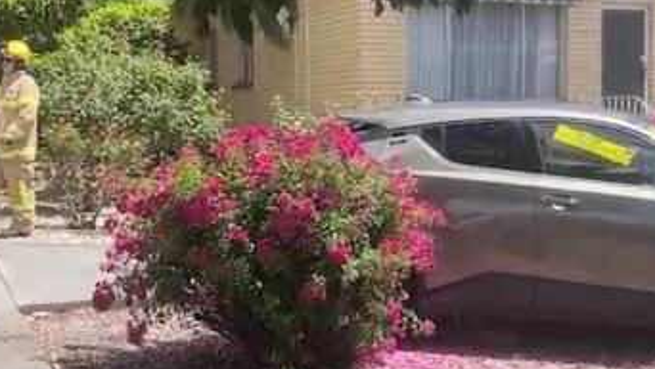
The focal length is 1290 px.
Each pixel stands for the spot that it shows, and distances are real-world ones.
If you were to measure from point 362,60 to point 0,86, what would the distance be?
168 inches

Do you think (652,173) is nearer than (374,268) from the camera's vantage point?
No

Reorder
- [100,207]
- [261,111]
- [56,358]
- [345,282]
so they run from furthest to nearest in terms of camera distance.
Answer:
[261,111]
[100,207]
[56,358]
[345,282]

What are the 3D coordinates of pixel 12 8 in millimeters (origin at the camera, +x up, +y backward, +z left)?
(1997, -14716, 3563)

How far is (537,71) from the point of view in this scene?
15.5 meters

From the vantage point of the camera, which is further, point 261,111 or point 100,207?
point 261,111

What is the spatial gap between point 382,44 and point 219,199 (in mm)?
8978

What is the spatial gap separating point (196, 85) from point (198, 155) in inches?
310

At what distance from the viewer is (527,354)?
7.31m

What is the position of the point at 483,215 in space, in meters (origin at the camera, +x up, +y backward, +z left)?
(-0.17, -7.13, -0.87)

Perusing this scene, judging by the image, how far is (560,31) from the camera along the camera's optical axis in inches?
611

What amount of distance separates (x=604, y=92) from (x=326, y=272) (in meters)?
10.8

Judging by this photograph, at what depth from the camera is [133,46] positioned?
1625cm

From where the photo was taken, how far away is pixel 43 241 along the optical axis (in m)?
11.3

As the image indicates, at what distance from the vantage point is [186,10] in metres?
4.15

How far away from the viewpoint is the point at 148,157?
12988 mm

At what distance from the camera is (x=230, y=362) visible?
6638 mm

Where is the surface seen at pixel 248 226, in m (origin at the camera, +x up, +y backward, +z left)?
(-0.19, -5.79, 0.35)

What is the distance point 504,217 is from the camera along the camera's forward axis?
712 cm

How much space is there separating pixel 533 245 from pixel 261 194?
1.97 m

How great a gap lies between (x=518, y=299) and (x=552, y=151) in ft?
2.85

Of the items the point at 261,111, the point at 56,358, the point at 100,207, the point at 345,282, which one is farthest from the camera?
the point at 261,111

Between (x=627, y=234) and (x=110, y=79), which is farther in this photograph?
(x=110, y=79)
